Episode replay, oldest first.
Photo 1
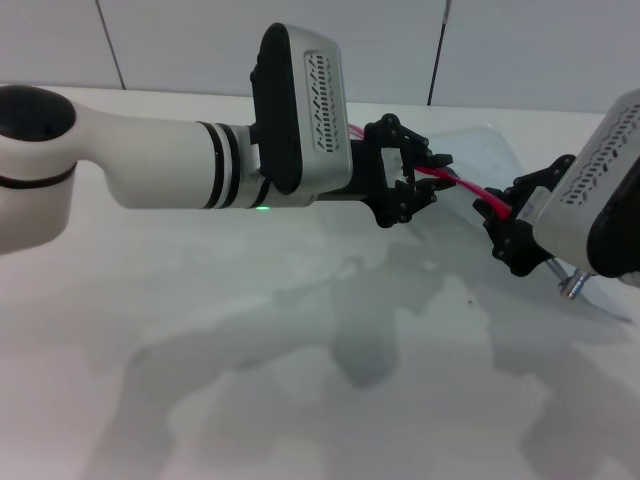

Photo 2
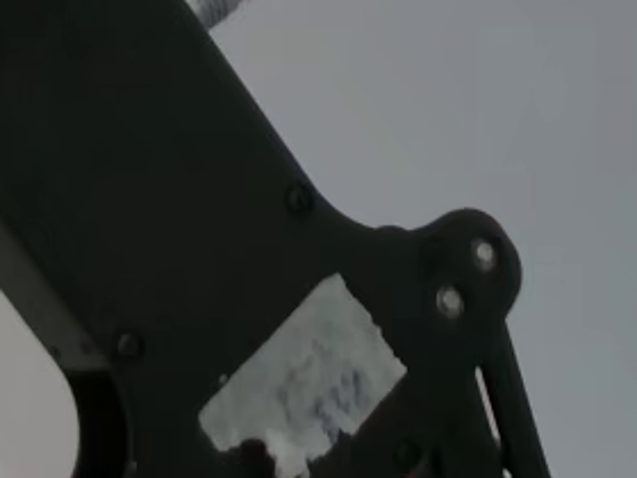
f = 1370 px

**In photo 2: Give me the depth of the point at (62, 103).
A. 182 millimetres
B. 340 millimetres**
A

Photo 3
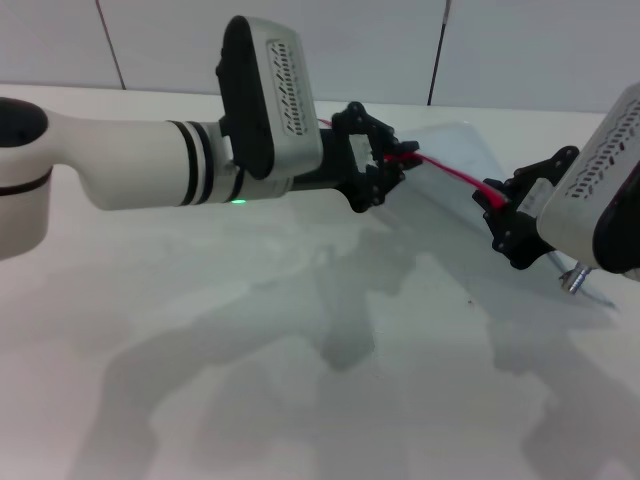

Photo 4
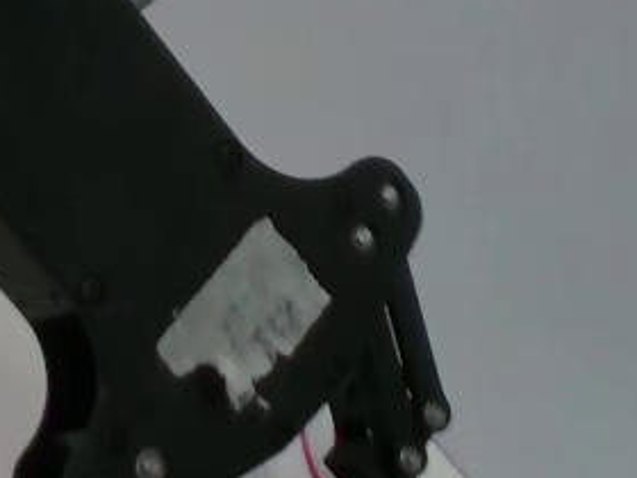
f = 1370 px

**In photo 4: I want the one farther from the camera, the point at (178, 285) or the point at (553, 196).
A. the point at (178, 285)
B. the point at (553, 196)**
B

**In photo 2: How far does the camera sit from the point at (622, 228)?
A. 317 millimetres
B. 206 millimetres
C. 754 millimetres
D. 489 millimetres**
D

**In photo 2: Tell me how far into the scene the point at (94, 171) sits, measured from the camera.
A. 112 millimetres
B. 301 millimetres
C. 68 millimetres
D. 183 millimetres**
D

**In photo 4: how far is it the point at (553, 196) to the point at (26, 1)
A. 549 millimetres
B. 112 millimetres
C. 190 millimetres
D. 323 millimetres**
D

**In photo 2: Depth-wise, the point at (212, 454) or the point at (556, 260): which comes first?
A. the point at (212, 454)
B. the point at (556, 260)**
A

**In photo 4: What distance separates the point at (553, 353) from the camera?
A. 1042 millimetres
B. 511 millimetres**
B

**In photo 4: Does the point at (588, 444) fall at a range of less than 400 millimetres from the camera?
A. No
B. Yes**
A

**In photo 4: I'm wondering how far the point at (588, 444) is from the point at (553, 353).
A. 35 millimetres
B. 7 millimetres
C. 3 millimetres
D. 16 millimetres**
A

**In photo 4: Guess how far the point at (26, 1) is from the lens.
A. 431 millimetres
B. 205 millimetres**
B

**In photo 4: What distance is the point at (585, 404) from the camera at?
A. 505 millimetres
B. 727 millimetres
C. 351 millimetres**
A

